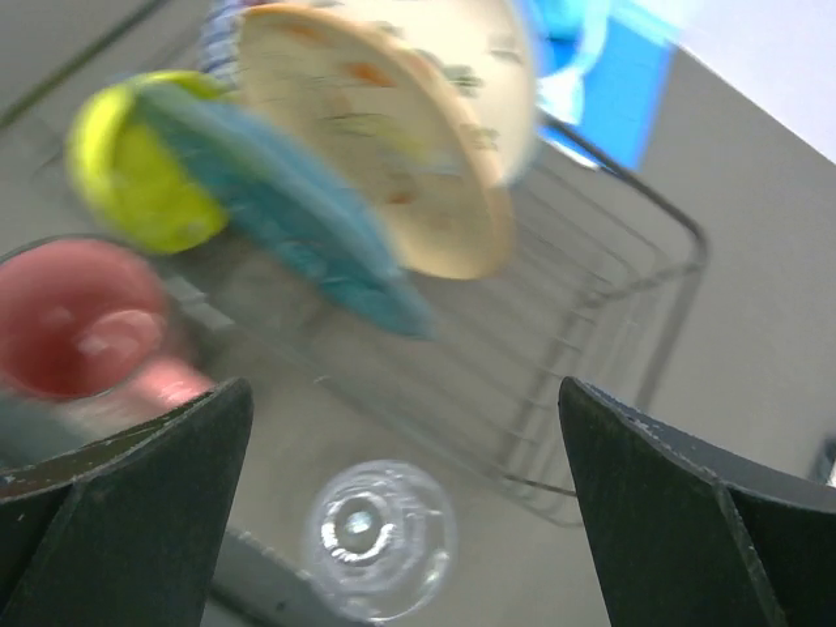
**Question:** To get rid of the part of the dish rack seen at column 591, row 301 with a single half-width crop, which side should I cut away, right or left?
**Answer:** Right

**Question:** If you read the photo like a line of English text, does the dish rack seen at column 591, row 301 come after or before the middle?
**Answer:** After

